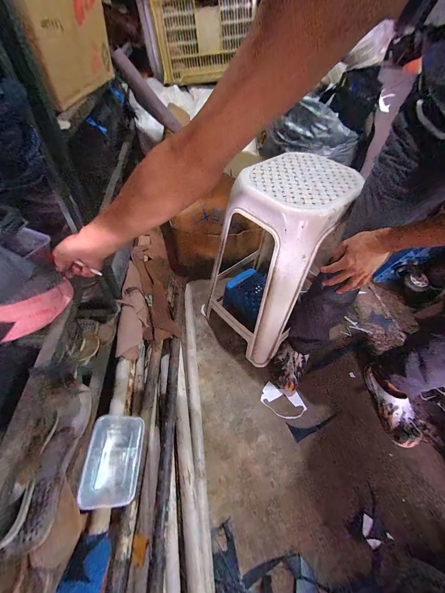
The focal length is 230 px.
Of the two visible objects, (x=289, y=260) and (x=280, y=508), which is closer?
(x=289, y=260)

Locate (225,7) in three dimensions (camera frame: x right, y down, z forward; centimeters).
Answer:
(1.2, -126.8, 100.8)

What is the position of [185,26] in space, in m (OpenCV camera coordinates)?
(-0.167, -1.215, 1.035)

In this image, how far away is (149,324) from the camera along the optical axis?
0.753 metres

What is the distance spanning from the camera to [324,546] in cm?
60.8

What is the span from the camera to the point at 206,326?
992 millimetres

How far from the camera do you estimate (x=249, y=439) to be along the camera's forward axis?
2.419 ft

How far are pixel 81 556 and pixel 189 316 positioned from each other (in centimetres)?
71.5

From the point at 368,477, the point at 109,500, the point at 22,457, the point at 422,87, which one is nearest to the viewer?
the point at 22,457

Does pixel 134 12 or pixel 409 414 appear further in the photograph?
pixel 134 12

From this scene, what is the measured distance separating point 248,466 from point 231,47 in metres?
1.746

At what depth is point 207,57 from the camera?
1099 mm

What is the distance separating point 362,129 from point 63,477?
157.7 cm

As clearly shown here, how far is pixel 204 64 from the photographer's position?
3.661 ft

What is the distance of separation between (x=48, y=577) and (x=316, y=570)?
23.76 inches

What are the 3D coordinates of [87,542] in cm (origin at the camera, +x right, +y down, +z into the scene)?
(-28.5, 52.0, 47.9)

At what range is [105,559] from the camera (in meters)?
0.466

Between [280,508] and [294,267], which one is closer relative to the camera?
[294,267]

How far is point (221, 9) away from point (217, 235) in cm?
100.2

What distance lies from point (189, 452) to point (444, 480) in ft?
2.649

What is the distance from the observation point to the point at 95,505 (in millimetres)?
474

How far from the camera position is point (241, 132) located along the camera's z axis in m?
0.256

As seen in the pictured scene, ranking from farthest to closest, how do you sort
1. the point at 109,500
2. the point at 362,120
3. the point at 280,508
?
the point at 362,120 → the point at 280,508 → the point at 109,500
